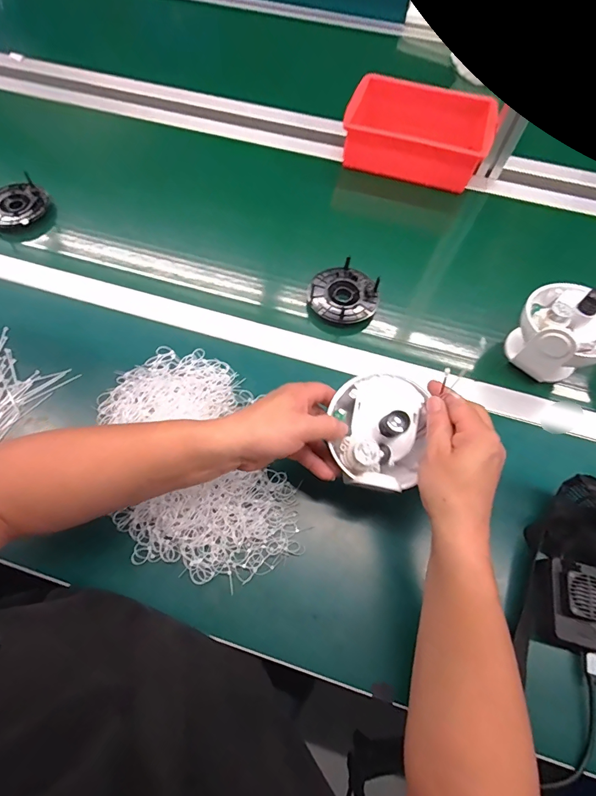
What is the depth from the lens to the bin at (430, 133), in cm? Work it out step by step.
Edge pixels: (342, 119), (491, 149)
True span parallel to the image plane ≈ 27.1 cm
Apparent span = √((491 - 342)² + (149 - 119)²) = 152 px
Focal length ≈ 380 px
Distance = focal length · true span / apparent span = 380 · 27.1 / 152 = 67.8 cm
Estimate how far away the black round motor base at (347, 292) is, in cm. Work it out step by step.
Edge pixels: (308, 292), (378, 292)
True span parallel to the image plane ≈ 10.3 cm
Apparent span = 378 - 308 = 70 px
Distance = focal length · true span / apparent span = 380 · 10.3 / 70 = 55.9 cm
